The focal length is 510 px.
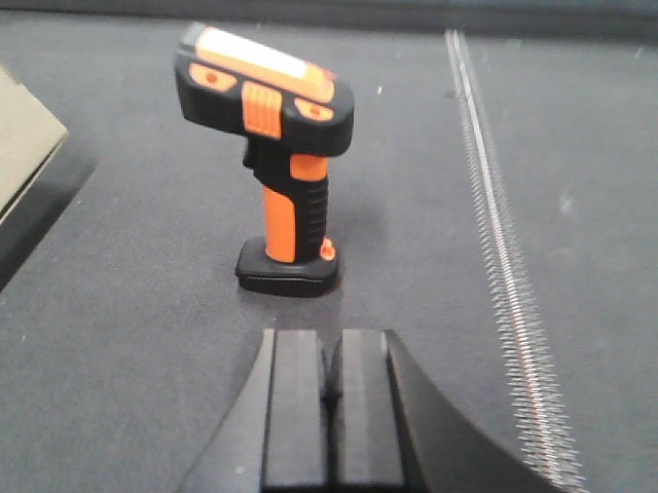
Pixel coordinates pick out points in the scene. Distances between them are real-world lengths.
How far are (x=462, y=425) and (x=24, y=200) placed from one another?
496 mm

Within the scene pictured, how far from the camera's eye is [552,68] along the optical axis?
2.282 ft

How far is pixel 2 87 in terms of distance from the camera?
416 mm

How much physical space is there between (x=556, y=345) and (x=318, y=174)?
0.667 ft

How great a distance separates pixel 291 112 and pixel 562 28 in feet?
2.16

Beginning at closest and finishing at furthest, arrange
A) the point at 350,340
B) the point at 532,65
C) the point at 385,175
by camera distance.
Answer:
the point at 350,340 < the point at 385,175 < the point at 532,65

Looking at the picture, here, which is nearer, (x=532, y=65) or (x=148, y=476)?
(x=148, y=476)

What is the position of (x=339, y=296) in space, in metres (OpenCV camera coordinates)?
(0.007, 0.050, 0.387)

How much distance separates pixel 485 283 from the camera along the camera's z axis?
0.40 metres

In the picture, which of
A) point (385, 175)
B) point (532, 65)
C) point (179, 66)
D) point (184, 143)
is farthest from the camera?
point (532, 65)

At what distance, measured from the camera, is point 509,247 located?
43.1cm

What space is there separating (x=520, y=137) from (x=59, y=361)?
484 millimetres

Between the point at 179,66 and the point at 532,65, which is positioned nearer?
the point at 179,66

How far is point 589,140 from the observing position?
1.829 feet

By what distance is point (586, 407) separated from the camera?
322mm

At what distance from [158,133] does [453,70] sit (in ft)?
1.28

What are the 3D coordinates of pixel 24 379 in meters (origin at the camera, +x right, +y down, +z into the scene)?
(-0.198, 0.096, 0.331)

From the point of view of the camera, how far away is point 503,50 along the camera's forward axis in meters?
0.74

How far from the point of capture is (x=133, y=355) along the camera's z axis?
0.35 m

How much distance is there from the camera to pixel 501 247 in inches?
16.96

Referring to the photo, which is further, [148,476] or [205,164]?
[205,164]

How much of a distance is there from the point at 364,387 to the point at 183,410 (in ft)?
0.85

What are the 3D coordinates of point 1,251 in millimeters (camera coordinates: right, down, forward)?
(-270, 17, 421)
